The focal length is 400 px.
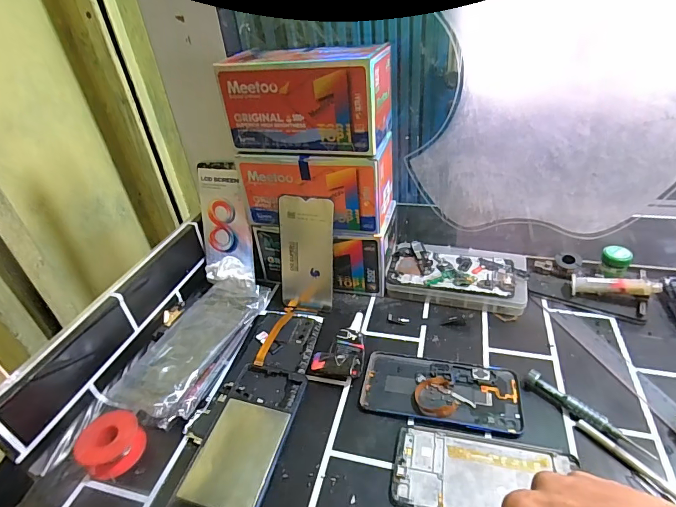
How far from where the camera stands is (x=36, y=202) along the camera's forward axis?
0.75 metres

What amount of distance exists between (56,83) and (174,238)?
0.53m

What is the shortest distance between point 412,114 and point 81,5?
2.085 ft

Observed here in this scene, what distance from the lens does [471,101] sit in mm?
467

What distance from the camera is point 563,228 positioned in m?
0.52

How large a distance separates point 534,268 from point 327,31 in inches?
15.52

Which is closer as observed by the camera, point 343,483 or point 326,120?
point 343,483

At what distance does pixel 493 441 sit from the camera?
14.25 inches

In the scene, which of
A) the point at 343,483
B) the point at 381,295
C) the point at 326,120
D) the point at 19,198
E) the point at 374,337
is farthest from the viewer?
the point at 19,198

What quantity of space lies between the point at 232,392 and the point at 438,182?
0.36 m

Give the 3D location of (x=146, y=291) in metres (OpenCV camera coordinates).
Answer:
(-0.231, 0.046, 0.481)

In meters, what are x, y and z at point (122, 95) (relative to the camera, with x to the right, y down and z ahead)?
(-0.415, -0.305, 0.772)

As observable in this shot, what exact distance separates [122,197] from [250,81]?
26.16 inches

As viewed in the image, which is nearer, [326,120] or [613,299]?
[326,120]

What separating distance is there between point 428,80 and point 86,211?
76.4cm

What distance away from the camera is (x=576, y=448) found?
1.163ft

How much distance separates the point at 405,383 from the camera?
419mm

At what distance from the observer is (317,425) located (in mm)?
390

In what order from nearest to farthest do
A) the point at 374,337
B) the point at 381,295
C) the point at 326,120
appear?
1. the point at 326,120
2. the point at 374,337
3. the point at 381,295

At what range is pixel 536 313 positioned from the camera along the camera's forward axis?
18.99 inches

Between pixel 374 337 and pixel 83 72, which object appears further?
pixel 83 72

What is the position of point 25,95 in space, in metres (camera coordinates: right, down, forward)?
(-0.566, -0.286, 0.724)

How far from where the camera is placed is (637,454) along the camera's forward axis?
0.34m
